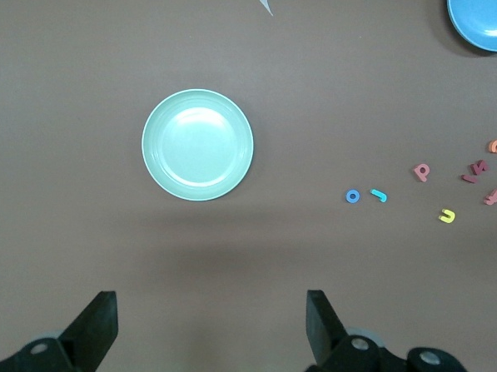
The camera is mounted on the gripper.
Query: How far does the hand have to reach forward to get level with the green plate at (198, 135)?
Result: 43.4 cm
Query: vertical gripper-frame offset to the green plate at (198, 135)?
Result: 9.9 cm up
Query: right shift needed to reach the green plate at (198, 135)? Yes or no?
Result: no
